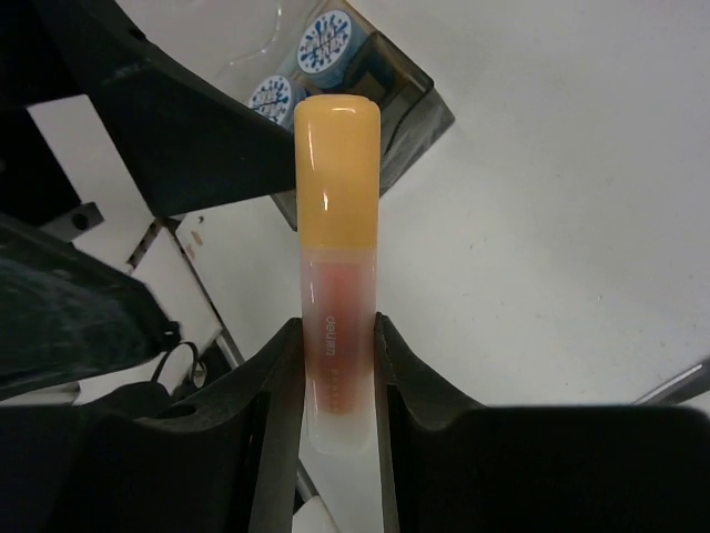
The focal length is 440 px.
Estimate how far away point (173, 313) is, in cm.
53.8
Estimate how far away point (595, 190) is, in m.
0.300
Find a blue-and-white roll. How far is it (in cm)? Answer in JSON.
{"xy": [334, 38], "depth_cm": 36.6}
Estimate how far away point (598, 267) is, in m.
0.291
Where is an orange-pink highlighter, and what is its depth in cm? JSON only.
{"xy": [336, 128], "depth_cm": 11.5}
